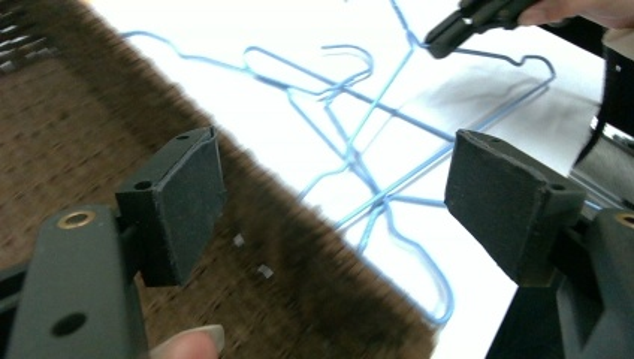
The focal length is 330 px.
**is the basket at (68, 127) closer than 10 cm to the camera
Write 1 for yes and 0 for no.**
0

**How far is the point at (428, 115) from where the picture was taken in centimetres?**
34 cm.

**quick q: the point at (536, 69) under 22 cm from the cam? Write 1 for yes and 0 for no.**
0

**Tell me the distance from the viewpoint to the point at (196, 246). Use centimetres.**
9 cm.

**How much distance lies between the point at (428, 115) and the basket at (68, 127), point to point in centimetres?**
33 cm.

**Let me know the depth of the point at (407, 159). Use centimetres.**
30 cm.

